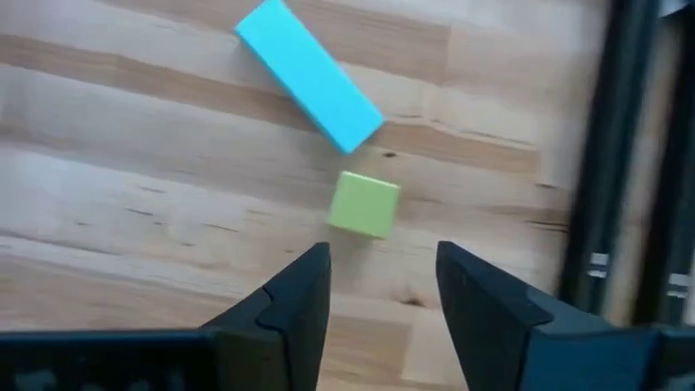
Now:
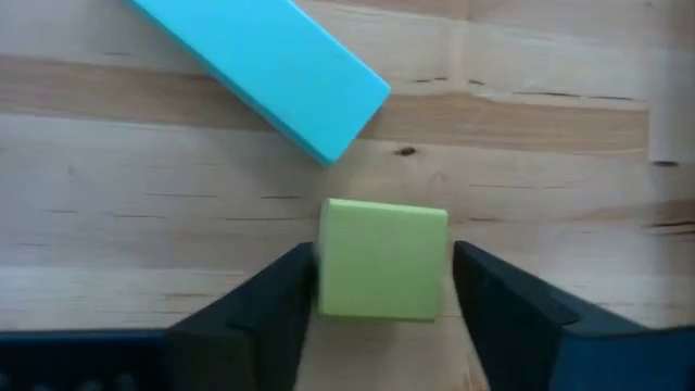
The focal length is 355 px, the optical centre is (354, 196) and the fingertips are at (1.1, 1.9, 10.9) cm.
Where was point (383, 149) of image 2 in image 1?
[377, 151]
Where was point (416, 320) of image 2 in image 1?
[376, 236]
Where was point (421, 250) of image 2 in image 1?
[383, 203]
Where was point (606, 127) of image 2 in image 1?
[511, 158]
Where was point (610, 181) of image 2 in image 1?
[509, 191]
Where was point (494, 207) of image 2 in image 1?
[437, 194]
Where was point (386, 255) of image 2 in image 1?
[366, 202]
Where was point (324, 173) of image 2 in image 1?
[342, 159]
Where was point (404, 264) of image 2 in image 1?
[374, 208]
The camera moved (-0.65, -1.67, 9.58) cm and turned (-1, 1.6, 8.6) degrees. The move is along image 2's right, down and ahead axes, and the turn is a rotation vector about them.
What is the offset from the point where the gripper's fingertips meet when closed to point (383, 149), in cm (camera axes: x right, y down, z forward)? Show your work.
Same point in image 1: (377, 151)
Lens distortion: small
Without the rotation = (377, 151) rotated by (1, -1.6, -8.6) degrees = (360, 143)
Parallax in x = 360 - 383 = -23 px
Pixels from centre = 360 - 354 = 6 px
Depth = (focal length * move right - pixels from centre * move ahead) / parallax = (355 * (-0.65) - 6 * 9.58) / (-23) = (-230.75 - 57.48) / (-23) = -288.23 / (-23) = 12.5 cm
Right of the camera = (x - centre x) * depth / focal length = (383 - 354) * 12.5 / 355 = 1.0 cm
Down from the camera = (y - centre y) * depth / focal length = (149 - 196) * 12.5 / 355 = -1.7 cm
From the fingertips = (right, down, depth) - fingertips = (1.0, -1.7, 12.5) - (1.1, 1.9, 10.9) = (-0.1, -3.6, 1.6) cm
Between the fingers? no
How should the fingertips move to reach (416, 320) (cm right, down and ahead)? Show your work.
Same point in image 1: (376, 236)
Lens distortion: small
Without the rotation = (376, 236) rotated by (1, -1.6, -8.6) degrees = (371, 227)
Parallax in y = 227 - 320 = -93 px
Pixels from centre = 227 - 196 = 31 px
Depth = (focal length * move down - pixels from centre * move ahead) / parallax = (355 * (-1.67) - 31 * 9.58) / (-93) = (-592.85 - 296.98) / (-93) = -889.83 / (-93) = 9.6 cm
Right of the camera = (x - centre x) * depth / focal length = (416 - 354) * 9.6 / 355 = 1.7 cm
Down from the camera = (y - centre y) * depth / focal length = (320 - 196) * 9.6 / 355 = 3.4 cm
From the fingertips = (right, down, depth) - fingertips = (1.7, 3.4, 9.6) - (1.1, 1.9, 10.9) = (0.6, 1.5, -1.3) cm
Between the fingers? yes
